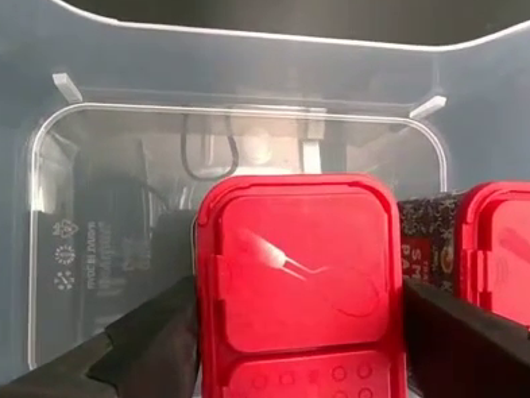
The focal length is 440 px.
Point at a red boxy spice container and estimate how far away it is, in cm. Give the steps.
Position in the image: (298, 235)
Edges: (201, 320), (401, 312)
Size in pixels = sqrt((401 - 201)**2 + (320 - 312)**2) = 200 px
Actual size ~ 4.4 cm
Distance = focal length * actual size / size in pixels = 440 * 4.4 / 200 = 9.7 cm
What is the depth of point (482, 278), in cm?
10.4
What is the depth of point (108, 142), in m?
0.162
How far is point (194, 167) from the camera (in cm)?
16.7
